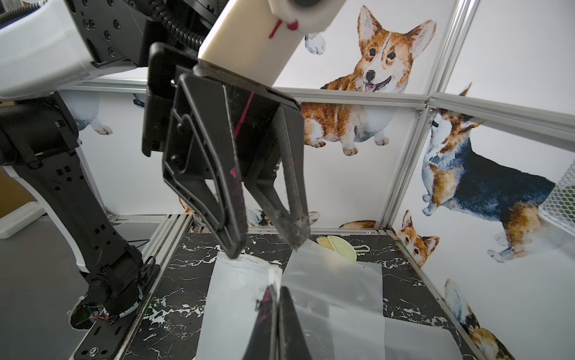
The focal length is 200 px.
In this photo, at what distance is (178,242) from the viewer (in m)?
0.624

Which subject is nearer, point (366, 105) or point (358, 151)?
point (366, 105)

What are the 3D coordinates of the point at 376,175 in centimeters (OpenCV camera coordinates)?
(32.7, -2.0, 67.5)

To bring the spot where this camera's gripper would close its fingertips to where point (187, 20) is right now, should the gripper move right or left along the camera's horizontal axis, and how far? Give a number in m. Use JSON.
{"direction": "left", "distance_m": 0.068}

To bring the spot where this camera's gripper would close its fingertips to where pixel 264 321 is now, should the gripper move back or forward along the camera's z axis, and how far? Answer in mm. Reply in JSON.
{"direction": "back", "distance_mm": 24}

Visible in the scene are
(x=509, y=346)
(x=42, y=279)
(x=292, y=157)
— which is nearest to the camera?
(x=292, y=157)

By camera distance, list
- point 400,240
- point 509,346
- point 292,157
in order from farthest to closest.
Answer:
point 400,240 → point 509,346 → point 292,157

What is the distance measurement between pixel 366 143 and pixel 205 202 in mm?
612

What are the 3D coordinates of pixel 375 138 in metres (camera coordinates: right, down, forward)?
(0.297, -0.126, 0.618)

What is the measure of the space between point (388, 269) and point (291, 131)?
0.607 meters

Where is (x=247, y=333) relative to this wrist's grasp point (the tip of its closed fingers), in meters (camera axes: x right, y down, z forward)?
(-0.026, 0.060, 0.063)

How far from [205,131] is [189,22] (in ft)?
0.346

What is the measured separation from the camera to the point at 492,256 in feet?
1.364

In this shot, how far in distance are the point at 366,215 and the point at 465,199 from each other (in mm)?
310

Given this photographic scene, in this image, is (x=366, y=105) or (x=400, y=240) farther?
(x=400, y=240)

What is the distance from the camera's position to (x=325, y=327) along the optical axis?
43.7cm

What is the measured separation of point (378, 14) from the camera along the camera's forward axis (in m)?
0.482

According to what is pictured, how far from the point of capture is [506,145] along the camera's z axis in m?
0.400

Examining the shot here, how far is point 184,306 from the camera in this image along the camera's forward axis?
18.20 inches

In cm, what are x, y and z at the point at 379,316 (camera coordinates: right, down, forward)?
(23.0, 28.6, 46.0)

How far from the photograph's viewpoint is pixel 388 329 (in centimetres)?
43.9

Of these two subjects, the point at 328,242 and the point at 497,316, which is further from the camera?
the point at 328,242

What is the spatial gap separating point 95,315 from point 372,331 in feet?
1.923

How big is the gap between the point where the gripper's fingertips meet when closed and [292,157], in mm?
70

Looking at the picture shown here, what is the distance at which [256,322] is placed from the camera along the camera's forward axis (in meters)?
0.072

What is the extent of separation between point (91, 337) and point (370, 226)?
82.6 centimetres

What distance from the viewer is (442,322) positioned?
46.3 centimetres
